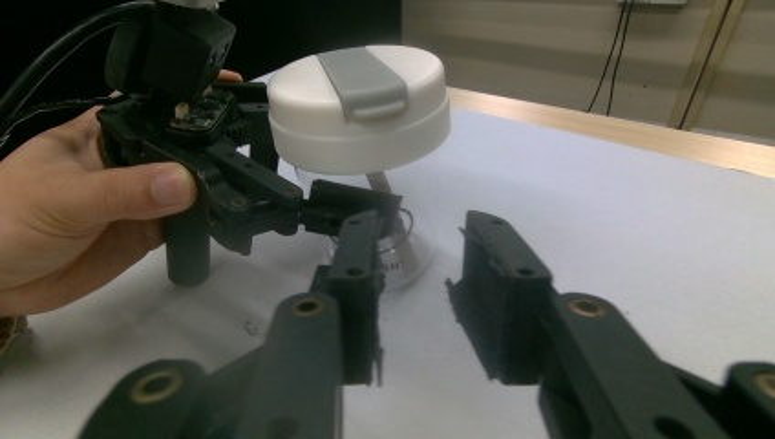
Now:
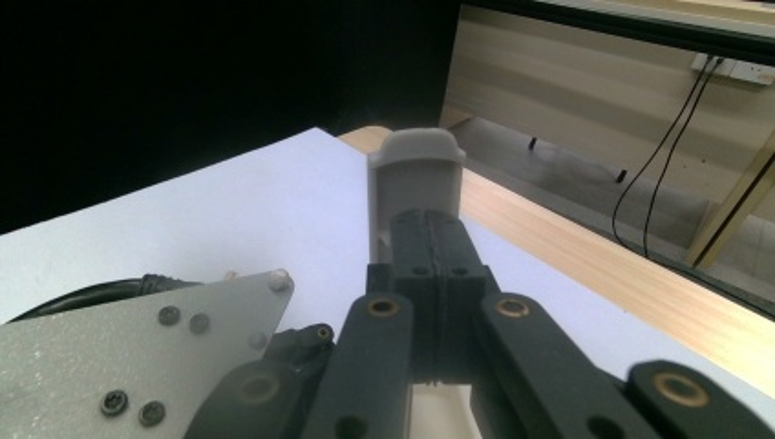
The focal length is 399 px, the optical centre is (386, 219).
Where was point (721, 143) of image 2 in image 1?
[654, 66]
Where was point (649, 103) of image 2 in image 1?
[586, 41]
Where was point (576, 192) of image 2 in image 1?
hidden
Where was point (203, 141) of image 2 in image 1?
hidden
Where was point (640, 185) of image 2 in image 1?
hidden
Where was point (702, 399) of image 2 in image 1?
on the gripper
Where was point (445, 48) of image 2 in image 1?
[392, 22]
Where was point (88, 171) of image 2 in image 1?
hidden
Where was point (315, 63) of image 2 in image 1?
[272, 41]
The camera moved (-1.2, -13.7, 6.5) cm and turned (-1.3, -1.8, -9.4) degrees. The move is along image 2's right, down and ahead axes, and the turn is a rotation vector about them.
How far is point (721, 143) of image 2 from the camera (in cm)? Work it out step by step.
Match in image 1: (654, 66)
Lens distortion: small
Corrected for the turn = (654, 66) rotated by (1.3, 1.8, 9.4) degrees = (698, 100)
Disparity in y = 100 − 143 = -43 px
Pixels from centre = 100 − 219 = -119 px
Depth = (focal length × move down − pixels from centre × move ahead) ÷ disparity = (399 × (-13.7) − (-119) × 6.5) ÷ (-43) = (-5466.3 − (-773.5)) ÷ (-43) = -4692.8 ÷ (-43) = 109.1 cm
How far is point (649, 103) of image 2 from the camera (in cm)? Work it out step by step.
Match in image 1: (586, 41)
Lens distortion: small
Corrected for the turn = (586, 41) rotated by (1.3, 1.8, 9.4) degrees = (632, 64)
Disparity in y = 64 − 103 = -39 px
Pixels from centre = 64 − 219 = -155 px
Depth = (focal length × move down − pixels from centre × move ahead) ÷ disparity = (399 × (-13.7) − (-155) × 6.5) ÷ (-39) = (-5466.3 − (-1007.5)) ÷ (-39) = -4458.8 ÷ (-39) = 114.3 cm
